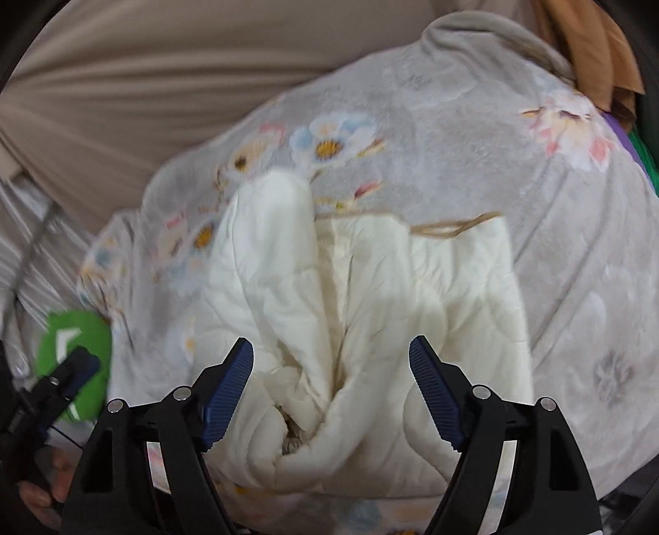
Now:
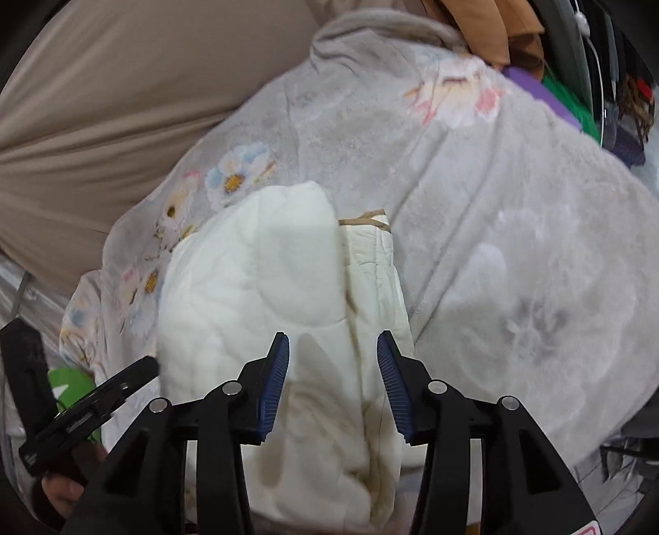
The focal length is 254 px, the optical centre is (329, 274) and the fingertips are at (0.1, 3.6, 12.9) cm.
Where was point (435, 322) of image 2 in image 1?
[552, 356]
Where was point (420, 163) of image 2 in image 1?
[550, 196]
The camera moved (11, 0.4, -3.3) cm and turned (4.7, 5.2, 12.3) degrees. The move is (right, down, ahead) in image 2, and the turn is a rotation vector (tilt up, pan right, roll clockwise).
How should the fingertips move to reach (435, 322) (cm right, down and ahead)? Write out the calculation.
In image 1: (552, 356)
Lens distortion: too large to triangulate
Depth ≈ 20.0 cm
Right of the camera ≈ 9.1 cm
Down from the camera ≈ 4.1 cm
Offset = (right, down, depth) − fingertips = (9.1, 4.1, 20.0) − (0.1, 3.6, 12.9) = (9.0, 0.5, 7.1) cm
Between the fingers? no
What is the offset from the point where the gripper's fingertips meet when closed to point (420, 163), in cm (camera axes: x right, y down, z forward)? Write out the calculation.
In image 1: (550, 196)
Lens distortion: too large to triangulate
Depth ≈ 27.1 cm
Right of the camera ≈ 10.9 cm
Down from the camera ≈ -13.3 cm
Offset = (right, down, depth) − fingertips = (10.9, -13.3, 27.1) − (0.1, 3.6, 12.9) = (10.8, -16.9, 14.2) cm
Between the fingers? no
